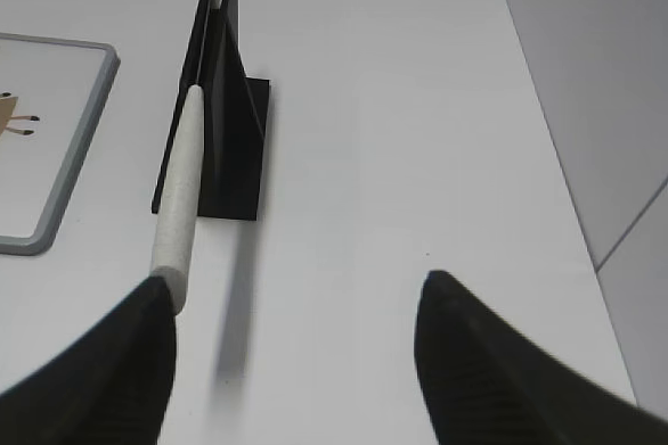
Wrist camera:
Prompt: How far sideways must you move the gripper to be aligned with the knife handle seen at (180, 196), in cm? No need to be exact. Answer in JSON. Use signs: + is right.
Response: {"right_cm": -6}

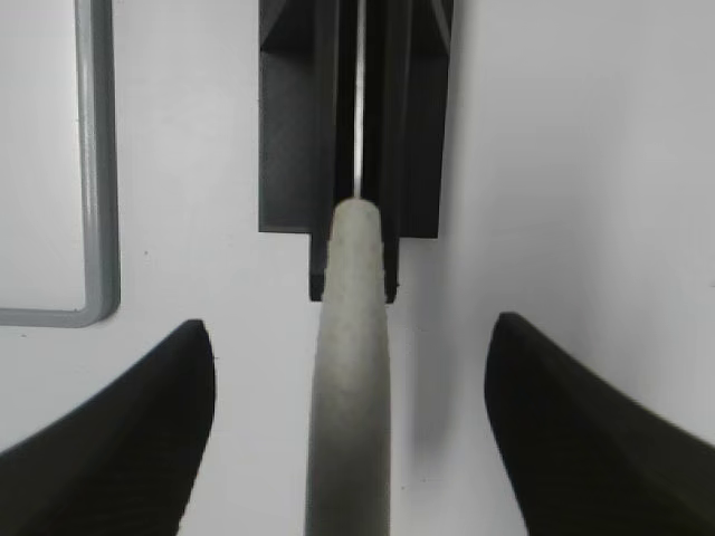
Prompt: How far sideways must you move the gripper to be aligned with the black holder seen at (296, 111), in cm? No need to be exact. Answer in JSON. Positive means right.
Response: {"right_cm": -2}

